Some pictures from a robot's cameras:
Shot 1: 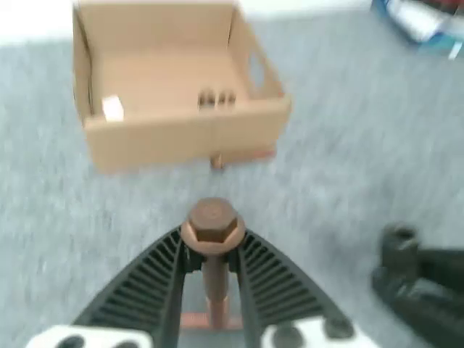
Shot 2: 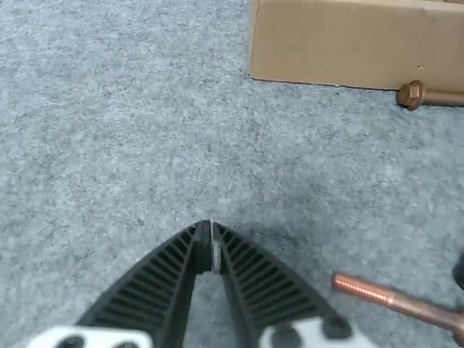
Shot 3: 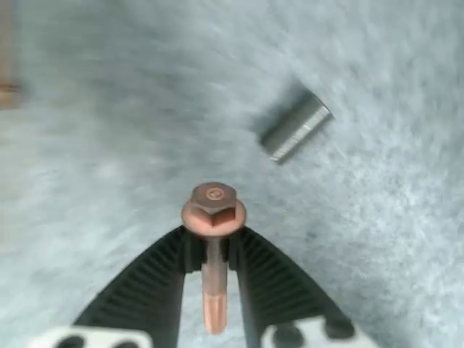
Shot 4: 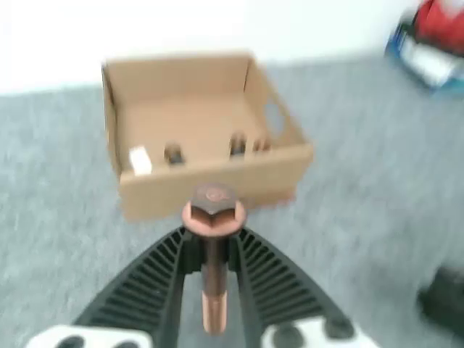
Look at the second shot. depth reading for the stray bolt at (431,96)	24 centimetres.
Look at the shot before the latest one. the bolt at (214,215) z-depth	12 centimetres.
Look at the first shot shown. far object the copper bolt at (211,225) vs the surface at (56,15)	The surface at (56,15).
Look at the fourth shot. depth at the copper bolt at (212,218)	12 centimetres.
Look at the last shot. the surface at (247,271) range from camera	10 centimetres.
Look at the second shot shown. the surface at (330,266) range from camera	18 centimetres.
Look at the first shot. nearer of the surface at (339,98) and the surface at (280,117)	The surface at (280,117).
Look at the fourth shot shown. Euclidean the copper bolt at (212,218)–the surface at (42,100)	41 centimetres.
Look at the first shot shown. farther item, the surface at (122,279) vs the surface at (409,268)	The surface at (409,268).
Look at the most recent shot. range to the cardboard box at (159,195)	31 centimetres.
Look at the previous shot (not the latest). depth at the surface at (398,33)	15 centimetres.
